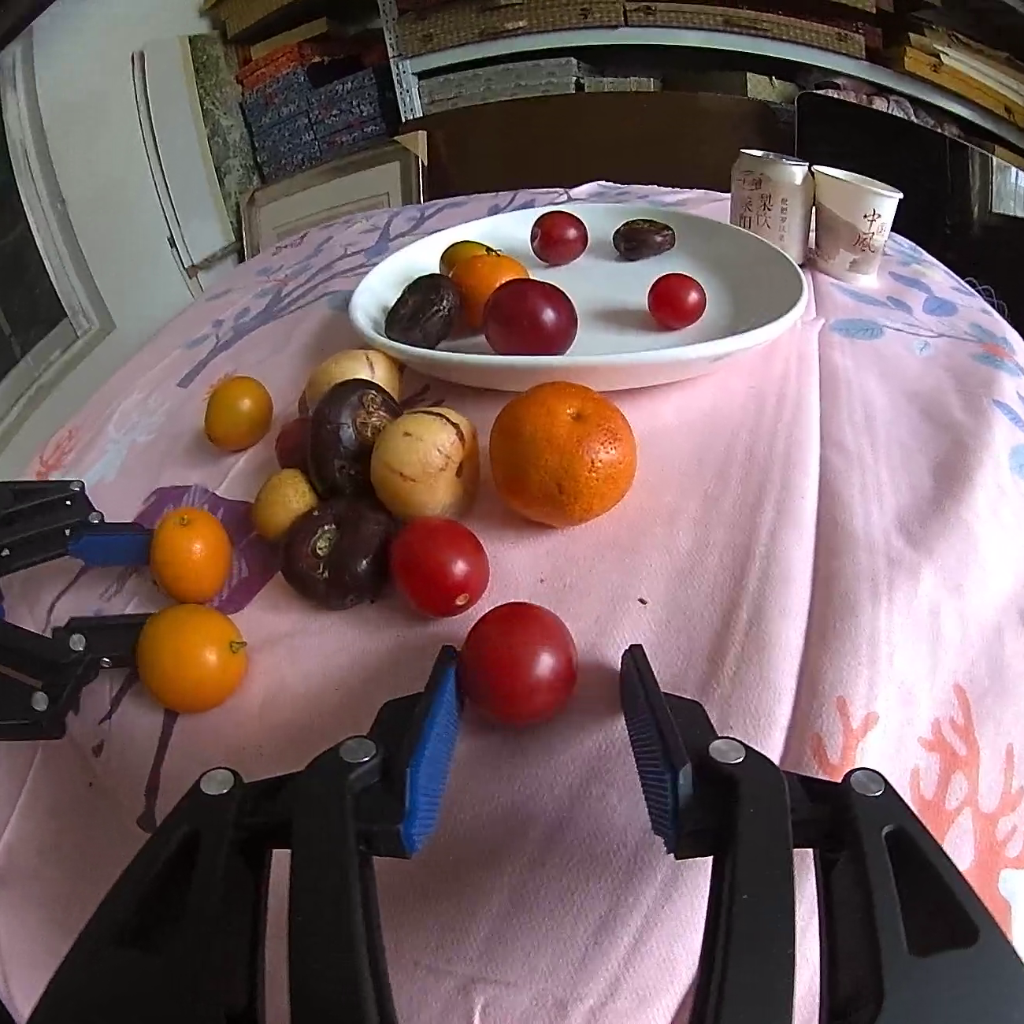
So how far away from us is the red tomato in this picture (m)?
0.108
Does the red tomato fit in 0.06 meters of space side to side?
Yep.
Length of the straight line joining the red tomato at column 519, row 662 and the drink can at column 770, row 201 (m)?
0.346
